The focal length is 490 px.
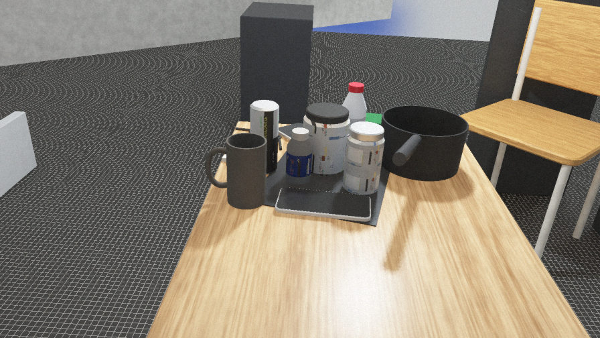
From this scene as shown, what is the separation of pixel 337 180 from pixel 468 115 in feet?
3.43

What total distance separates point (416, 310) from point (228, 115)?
2.44m

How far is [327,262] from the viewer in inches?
27.83

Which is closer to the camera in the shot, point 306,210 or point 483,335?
point 483,335

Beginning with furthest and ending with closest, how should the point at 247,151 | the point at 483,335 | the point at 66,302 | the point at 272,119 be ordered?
the point at 66,302 > the point at 272,119 > the point at 247,151 > the point at 483,335

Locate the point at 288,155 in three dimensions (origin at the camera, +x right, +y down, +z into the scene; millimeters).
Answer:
(-20, -25, 889)

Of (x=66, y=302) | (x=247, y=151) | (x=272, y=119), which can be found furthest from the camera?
(x=66, y=302)

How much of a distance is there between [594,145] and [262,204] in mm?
1283

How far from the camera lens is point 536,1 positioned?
182.0cm

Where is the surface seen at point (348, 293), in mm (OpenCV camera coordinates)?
(65, 166, 650)

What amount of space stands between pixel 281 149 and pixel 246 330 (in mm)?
520

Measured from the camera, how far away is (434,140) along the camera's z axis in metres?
0.90

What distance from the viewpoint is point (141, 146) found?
248.7 cm

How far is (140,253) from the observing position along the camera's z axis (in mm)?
1711

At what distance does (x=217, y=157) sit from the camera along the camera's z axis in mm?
2419

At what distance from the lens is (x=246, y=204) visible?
815 millimetres

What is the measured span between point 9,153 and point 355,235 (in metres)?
1.81

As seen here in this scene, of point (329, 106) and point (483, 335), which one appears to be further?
point (329, 106)

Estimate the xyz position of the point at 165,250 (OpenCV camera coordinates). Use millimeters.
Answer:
(-477, 289, 1732)

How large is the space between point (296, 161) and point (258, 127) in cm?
9.4

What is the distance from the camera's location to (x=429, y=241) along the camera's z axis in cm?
76.8

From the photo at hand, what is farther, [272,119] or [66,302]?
[66,302]

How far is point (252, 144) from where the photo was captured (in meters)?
0.83
